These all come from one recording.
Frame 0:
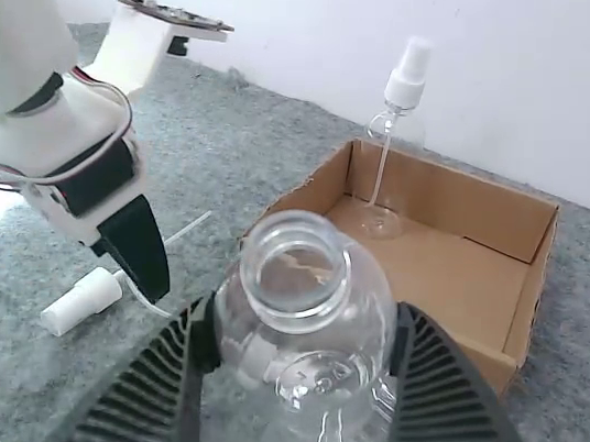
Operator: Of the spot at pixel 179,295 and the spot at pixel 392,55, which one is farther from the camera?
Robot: The spot at pixel 392,55
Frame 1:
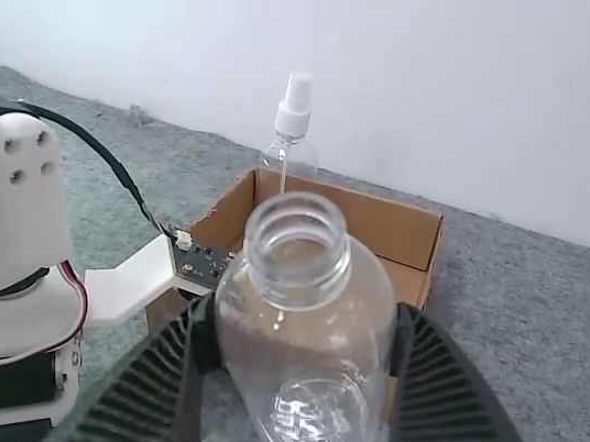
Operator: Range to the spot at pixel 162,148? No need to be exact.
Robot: Approximately 49 cm
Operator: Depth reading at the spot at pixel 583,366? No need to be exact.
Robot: Approximately 31 cm
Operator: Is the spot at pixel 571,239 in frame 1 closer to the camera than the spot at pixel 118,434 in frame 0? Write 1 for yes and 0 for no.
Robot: 0
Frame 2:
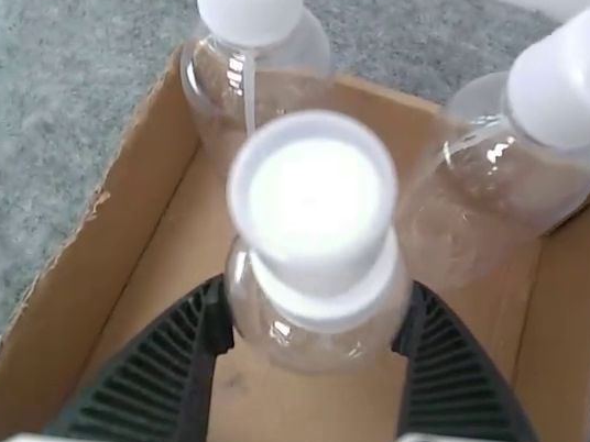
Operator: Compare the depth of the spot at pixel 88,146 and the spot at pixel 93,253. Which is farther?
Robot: The spot at pixel 88,146
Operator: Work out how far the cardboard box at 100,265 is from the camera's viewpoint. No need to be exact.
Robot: Approximately 18 cm
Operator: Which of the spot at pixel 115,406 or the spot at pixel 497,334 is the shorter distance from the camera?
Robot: The spot at pixel 115,406
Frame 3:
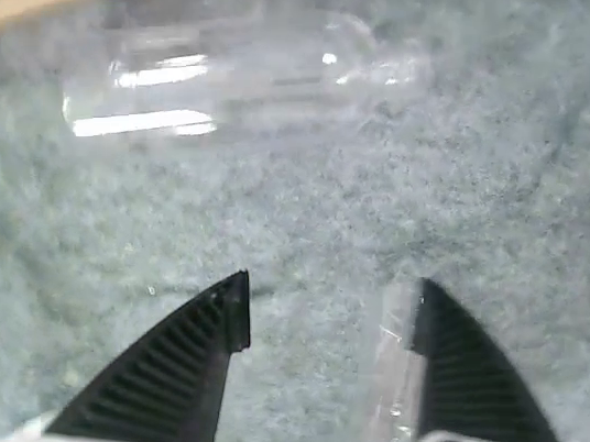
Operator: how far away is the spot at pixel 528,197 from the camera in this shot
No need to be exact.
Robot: Approximately 21 cm
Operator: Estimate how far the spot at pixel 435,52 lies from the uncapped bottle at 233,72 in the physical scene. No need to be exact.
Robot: Approximately 8 cm
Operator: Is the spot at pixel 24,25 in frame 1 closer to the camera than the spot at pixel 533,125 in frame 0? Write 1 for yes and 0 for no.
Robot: 0
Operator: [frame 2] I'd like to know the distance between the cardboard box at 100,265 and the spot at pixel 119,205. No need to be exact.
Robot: Approximately 2 cm
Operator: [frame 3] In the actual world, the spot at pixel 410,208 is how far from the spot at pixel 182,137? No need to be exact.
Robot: Approximately 10 cm
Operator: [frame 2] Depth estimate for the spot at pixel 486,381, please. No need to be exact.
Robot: Approximately 9 cm
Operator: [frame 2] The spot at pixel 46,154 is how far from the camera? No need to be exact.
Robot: Approximately 23 cm
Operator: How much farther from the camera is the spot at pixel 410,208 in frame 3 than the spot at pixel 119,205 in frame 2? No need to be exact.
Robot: 3 cm
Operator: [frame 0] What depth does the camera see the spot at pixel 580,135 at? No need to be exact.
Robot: Approximately 40 cm
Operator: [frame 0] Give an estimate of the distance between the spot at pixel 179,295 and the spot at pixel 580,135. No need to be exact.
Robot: Approximately 34 cm
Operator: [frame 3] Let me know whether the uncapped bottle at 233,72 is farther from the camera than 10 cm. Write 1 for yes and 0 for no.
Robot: 1
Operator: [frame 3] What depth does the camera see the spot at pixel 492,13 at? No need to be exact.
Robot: Approximately 18 cm
